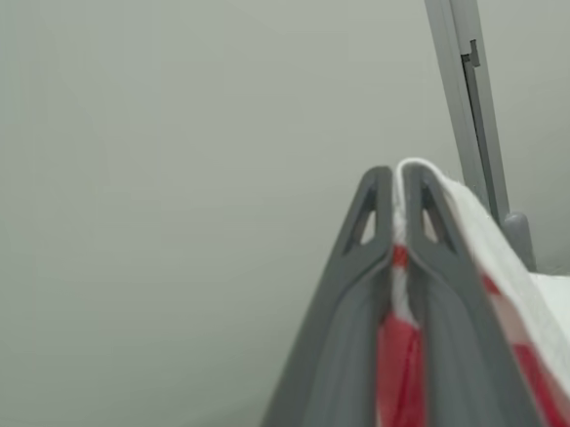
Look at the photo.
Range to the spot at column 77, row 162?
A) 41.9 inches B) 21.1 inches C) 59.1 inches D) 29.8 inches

B

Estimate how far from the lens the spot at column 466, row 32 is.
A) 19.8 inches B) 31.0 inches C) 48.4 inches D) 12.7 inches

A

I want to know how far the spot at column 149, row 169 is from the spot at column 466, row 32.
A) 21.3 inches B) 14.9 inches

B

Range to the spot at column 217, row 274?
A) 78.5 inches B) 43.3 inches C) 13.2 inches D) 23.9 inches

D

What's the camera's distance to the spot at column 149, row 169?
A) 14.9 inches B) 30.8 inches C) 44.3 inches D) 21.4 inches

D

